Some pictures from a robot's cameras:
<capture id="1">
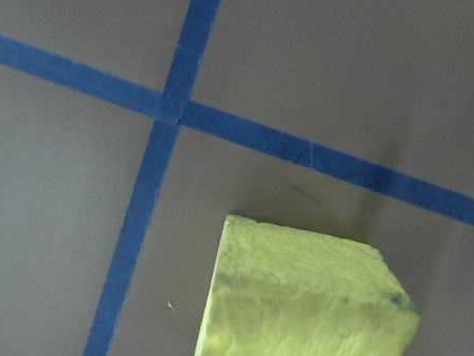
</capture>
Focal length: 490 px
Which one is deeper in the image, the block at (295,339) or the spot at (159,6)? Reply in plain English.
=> I think the spot at (159,6).
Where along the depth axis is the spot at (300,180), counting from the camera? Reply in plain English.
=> 18.2 cm or so.
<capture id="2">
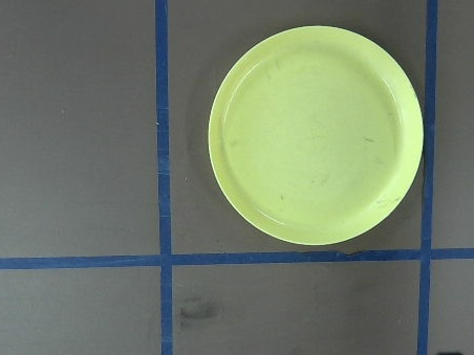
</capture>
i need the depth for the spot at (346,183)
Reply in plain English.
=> It's about 43.4 cm away.
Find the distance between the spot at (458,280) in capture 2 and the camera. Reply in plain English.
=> 45.1 cm.
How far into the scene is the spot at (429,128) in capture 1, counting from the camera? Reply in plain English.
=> 17.7 cm, roughly.
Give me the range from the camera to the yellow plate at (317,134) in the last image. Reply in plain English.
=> Maybe 42.9 cm.
